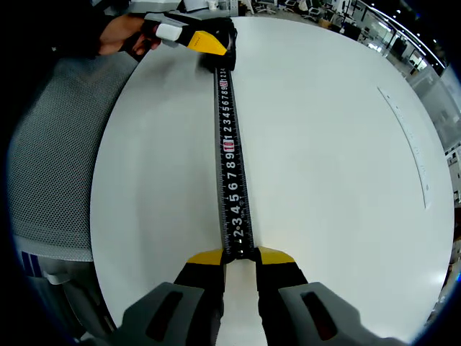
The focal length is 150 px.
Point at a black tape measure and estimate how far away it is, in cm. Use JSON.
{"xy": [234, 205], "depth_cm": 12.4}
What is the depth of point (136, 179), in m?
0.151
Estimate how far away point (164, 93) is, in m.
0.191
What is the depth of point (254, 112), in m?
0.170
